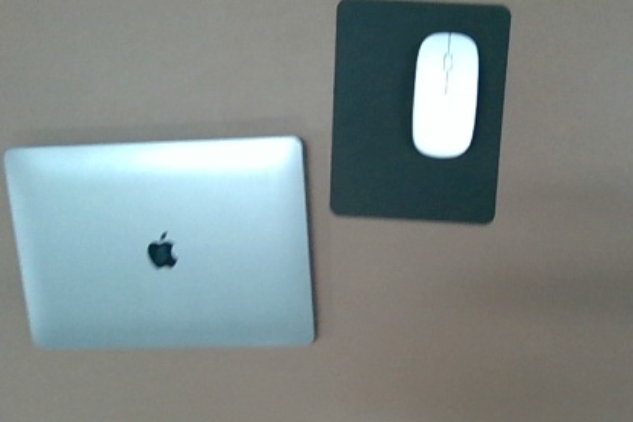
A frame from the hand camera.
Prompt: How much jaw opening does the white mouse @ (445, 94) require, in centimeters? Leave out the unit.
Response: 5.9

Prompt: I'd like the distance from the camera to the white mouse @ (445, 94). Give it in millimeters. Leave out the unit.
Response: 547

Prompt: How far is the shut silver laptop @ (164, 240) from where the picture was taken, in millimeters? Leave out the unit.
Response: 598

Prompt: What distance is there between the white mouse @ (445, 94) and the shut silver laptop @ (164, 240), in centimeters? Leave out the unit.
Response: 31.5

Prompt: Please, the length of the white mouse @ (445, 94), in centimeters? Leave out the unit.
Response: 11.7

